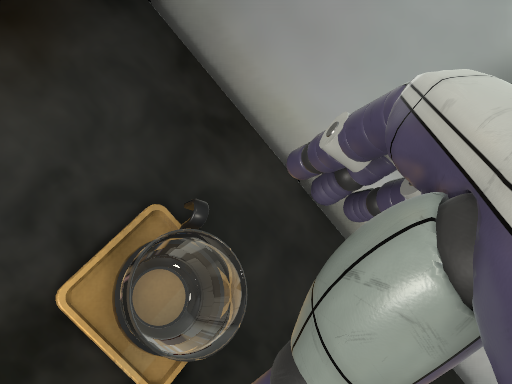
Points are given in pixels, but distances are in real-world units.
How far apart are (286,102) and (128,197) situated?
0.133m

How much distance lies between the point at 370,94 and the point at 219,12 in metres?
0.121

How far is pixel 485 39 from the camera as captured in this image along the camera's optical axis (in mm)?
237

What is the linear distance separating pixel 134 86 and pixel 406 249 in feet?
0.942

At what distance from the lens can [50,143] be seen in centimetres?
29.3

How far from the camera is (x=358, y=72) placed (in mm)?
295

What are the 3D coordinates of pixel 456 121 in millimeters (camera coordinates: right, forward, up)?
(40, 94, 14)

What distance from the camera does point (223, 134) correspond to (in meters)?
0.361

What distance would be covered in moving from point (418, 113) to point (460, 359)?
5.3cm

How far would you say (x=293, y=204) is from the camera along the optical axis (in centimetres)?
38.0

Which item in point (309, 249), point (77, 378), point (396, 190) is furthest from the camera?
point (309, 249)

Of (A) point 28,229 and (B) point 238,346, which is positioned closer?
(A) point 28,229

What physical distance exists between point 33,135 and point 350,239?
254mm

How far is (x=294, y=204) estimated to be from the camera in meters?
0.380

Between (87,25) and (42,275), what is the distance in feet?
0.557

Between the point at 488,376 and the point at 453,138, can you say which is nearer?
the point at 453,138

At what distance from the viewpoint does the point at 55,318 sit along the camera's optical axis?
0.272 metres

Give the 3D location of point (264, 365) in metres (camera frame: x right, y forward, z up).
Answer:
(0.006, 0.334, -0.122)

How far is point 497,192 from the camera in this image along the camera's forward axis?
0.073 metres

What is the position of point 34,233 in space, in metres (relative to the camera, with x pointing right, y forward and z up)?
(-0.129, 0.276, -0.024)

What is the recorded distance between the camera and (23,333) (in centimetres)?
26.2

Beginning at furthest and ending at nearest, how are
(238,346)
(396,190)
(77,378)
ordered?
(238,346), (77,378), (396,190)

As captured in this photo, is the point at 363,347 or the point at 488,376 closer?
the point at 363,347
